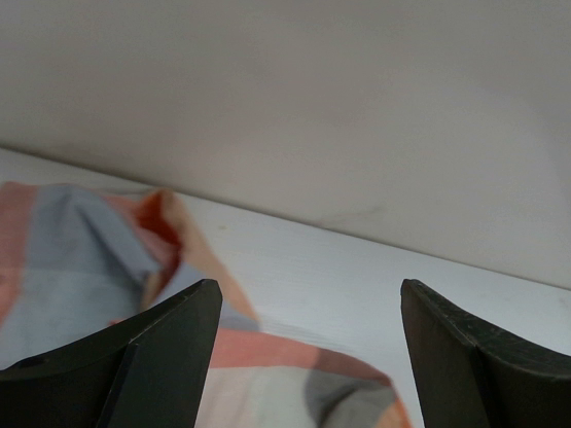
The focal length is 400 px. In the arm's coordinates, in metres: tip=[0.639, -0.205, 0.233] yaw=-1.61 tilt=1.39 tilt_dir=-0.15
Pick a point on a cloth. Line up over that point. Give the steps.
Cloth: pixel (294, 412)
Spot straight below the gripper: (187, 365)
Gap right in the picture ≈ 0.090 m
Gap up in the picture ≈ -0.027 m
Picture right, in the arm's axes = (cos(yaw), sin(yaw)) = (cos(-1.61), sin(-1.61)) = (-0.039, -0.999)
Picture up, in the arm's axes = (-sin(yaw), cos(yaw)) = (0.999, -0.039)
Move = gap right × picture right + gap up × picture up = 0.090 × (-0.039, -0.999) + (-0.027) × (0.999, -0.039) = (-0.030, -0.089) m
Target = tip + move = (0.639, -0.205) + (-0.030, -0.089) = (0.609, -0.294) m
Distance to move = √((-0.030)² + (-0.089)²) = 0.094 m
Already lined up (within 0.02 m)? 0.094 ≥ 0.02, so no
